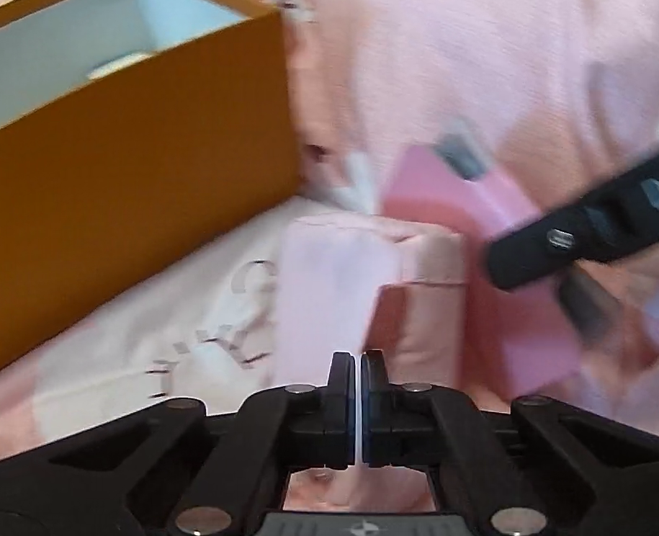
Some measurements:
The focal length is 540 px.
**Quick check: how far is the surface at column 45, row 235 from the surface at column 554, row 90, in centimeters? No need to be exact. Spell it out.**
twenty-four centimetres

**Out of the surface at column 627, row 447 and the surface at column 45, row 235, which one is the farther away?**
the surface at column 45, row 235

**Tell me the distance from the viewpoint to the surface at column 554, row 90. (Unit: centimeters) No need to be exact. Spell it out.**
twenty-two centimetres

**What's the camera's distance to the surface at column 145, row 210, in centimeters? No need to be exact. Spell it out.**
twenty-five centimetres

**Which has the lower depth value, the surface at column 92, row 182 or the surface at column 198, row 276?**
the surface at column 92, row 182

**distance from camera to the surface at column 363, row 122, in centimeters? No need to be exact. Spell it out.**
twenty-seven centimetres

